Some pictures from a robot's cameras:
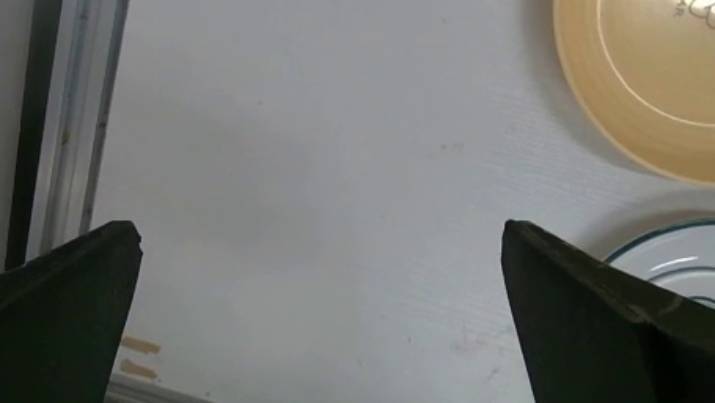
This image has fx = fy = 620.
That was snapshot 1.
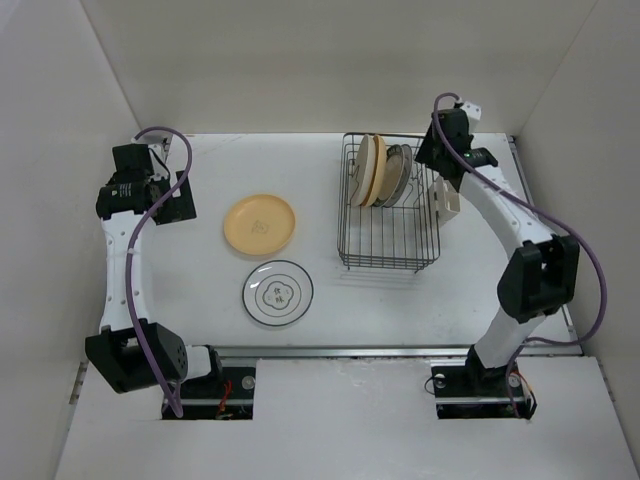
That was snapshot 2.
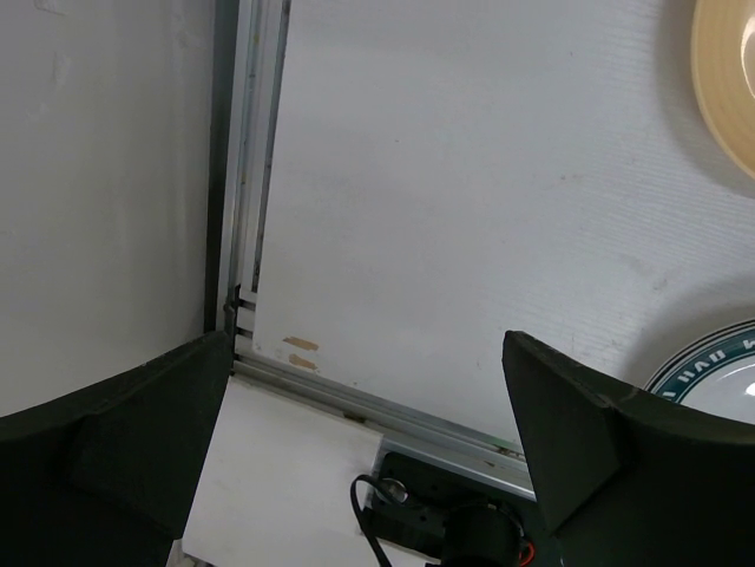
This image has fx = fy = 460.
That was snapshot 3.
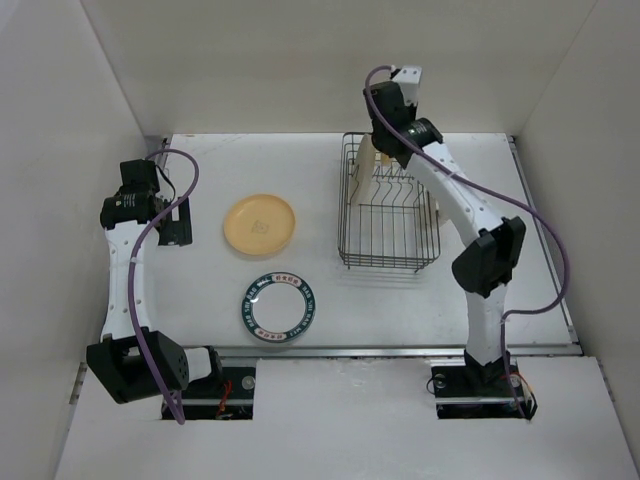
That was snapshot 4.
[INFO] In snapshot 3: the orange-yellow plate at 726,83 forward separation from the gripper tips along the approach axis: 6.1 inches
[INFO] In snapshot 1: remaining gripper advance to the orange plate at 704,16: 7.3 inches
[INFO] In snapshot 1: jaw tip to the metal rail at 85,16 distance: 11.8 inches
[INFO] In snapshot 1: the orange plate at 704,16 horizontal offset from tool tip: 7.9 inches right
